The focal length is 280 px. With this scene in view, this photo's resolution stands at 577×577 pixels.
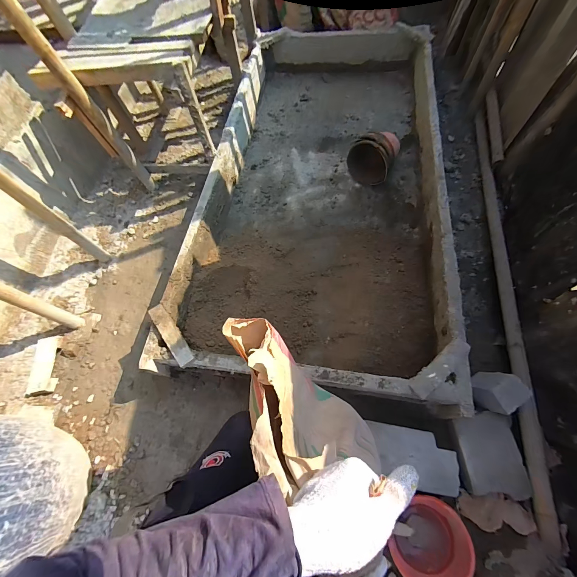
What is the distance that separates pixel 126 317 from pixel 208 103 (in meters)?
1.734

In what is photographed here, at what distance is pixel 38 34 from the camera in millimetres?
1043

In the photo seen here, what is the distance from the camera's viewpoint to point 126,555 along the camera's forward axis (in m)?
0.223

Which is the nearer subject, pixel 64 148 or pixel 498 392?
pixel 498 392

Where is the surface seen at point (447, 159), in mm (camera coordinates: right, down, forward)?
(997, -806, 1765)

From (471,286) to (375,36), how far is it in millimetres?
1943

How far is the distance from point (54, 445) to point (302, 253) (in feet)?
4.169

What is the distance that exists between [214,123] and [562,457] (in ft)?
8.431

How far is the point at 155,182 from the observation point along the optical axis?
1756 mm

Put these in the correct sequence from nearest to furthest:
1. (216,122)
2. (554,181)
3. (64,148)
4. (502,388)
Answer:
(502,388) → (554,181) → (64,148) → (216,122)

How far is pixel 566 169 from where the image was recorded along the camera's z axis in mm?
1138

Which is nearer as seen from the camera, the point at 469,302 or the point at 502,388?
the point at 502,388

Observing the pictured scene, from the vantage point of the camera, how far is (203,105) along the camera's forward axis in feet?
7.025

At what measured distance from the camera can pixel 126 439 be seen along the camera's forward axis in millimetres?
1196

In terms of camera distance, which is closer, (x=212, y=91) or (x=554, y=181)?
(x=554, y=181)

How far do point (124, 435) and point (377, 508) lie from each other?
4.263ft

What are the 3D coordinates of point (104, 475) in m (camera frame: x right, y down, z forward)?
(-0.740, 0.750, 1.132)

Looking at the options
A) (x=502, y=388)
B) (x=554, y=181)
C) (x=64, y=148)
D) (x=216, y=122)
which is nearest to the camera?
(x=502, y=388)

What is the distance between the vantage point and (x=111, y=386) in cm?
130.5

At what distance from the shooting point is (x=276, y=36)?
205.9 centimetres

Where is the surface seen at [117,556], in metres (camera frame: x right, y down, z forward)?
(-0.134, 0.211, 0.222)

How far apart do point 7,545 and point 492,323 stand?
1.839m

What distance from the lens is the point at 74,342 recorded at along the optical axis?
139.1cm
